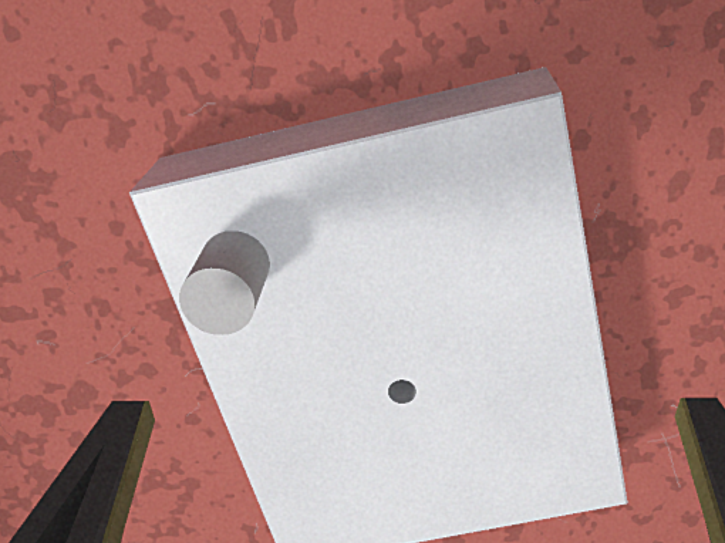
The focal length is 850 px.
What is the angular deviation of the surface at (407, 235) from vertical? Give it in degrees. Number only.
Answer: 90
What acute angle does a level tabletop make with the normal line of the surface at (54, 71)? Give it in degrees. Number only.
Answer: 90
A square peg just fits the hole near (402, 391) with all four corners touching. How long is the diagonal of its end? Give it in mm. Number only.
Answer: 5
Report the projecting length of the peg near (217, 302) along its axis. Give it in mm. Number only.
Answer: 15
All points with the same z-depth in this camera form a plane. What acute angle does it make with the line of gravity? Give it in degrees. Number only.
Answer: 65
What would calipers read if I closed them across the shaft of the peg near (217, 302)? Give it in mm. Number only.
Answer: 12
